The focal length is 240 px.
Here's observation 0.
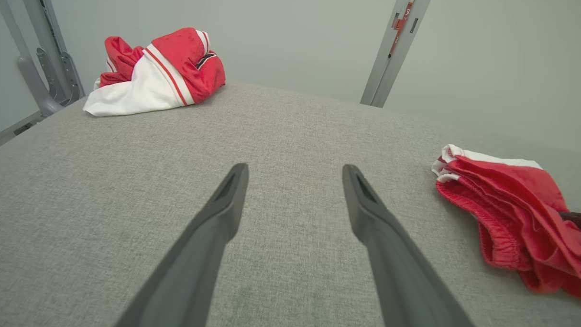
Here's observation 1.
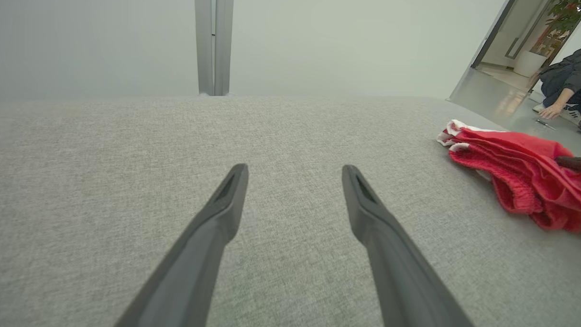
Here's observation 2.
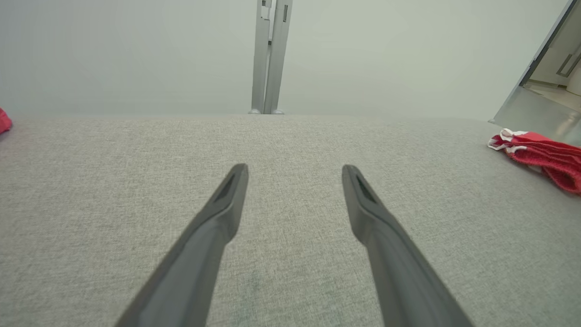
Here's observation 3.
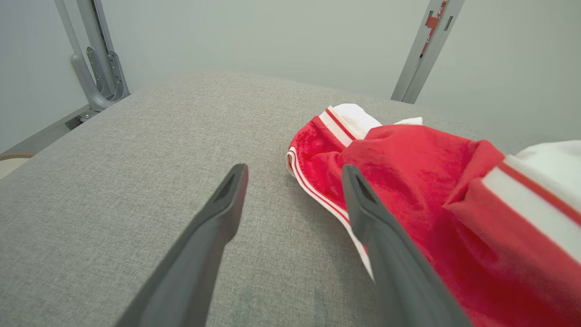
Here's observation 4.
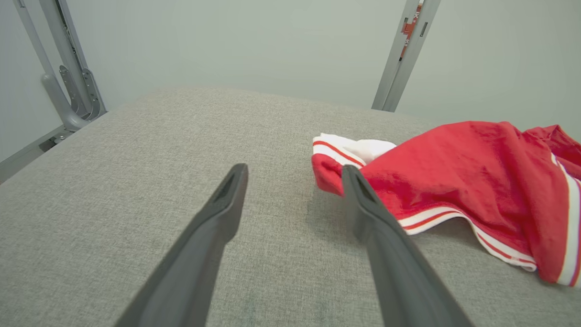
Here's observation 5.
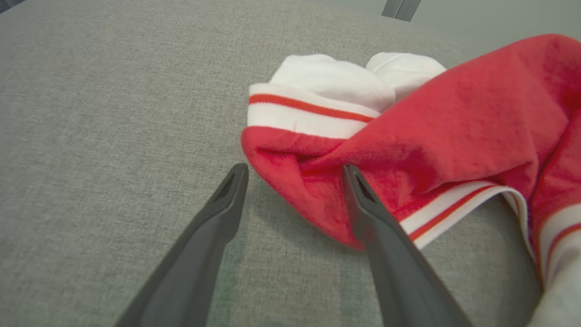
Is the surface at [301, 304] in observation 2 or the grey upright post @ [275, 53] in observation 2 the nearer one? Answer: the surface at [301, 304] in observation 2
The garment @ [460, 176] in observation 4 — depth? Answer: 205 mm
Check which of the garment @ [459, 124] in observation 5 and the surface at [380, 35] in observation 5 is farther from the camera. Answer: the surface at [380, 35] in observation 5
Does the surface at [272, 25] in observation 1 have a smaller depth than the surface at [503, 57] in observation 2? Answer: yes
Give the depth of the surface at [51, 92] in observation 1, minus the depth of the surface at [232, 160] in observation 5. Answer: 318 mm
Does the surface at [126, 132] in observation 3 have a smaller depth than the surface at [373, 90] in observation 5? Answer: no
